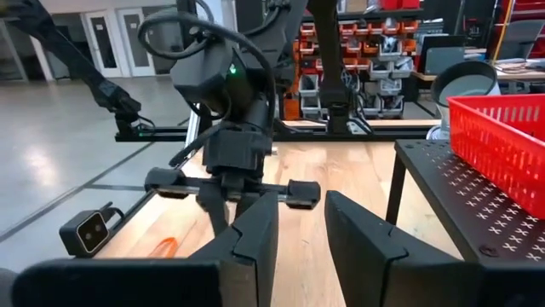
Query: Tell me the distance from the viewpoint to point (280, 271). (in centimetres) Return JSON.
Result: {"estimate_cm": 33.6}
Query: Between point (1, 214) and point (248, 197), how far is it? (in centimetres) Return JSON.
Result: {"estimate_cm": 263.7}
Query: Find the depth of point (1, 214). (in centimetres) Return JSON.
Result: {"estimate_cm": 200.0}
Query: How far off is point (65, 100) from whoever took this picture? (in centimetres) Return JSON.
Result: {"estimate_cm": 523.0}
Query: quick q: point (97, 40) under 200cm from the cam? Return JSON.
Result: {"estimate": false}
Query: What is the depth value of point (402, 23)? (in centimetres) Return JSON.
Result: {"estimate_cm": 195.1}
